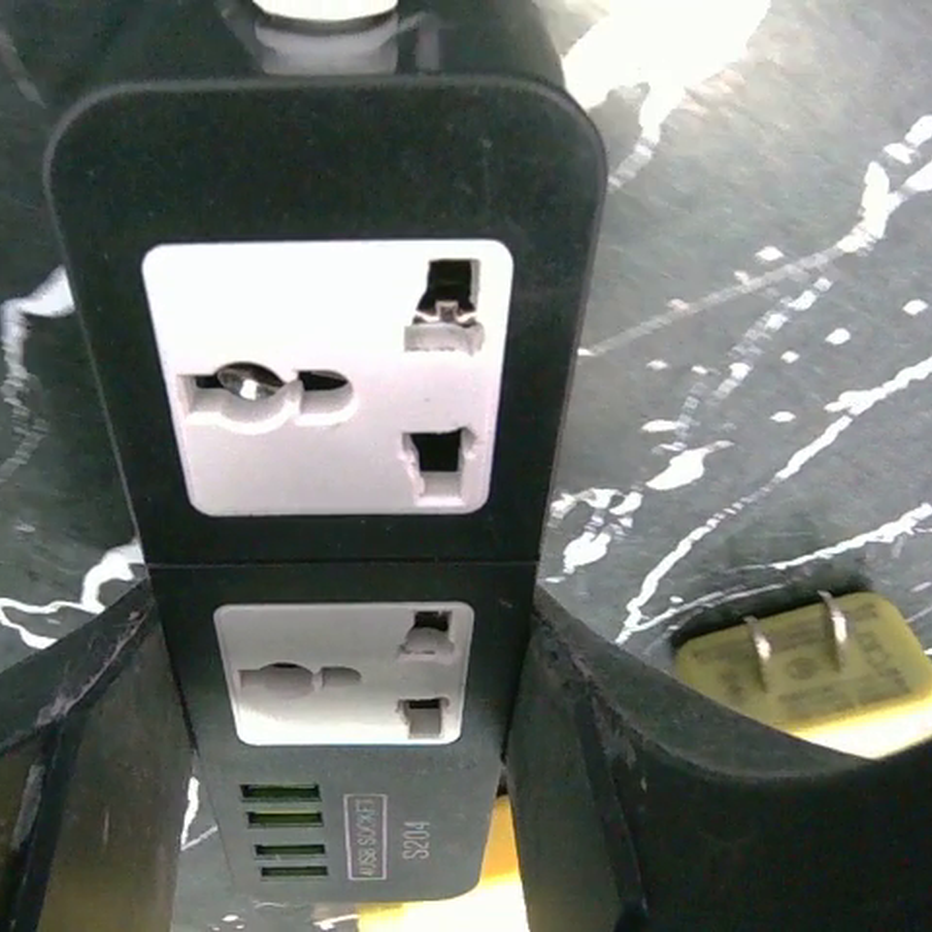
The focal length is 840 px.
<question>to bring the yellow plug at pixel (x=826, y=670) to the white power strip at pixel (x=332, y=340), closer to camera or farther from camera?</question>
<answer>closer</answer>
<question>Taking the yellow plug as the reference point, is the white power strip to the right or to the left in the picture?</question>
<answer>left</answer>
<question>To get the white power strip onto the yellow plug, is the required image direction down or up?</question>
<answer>down</answer>
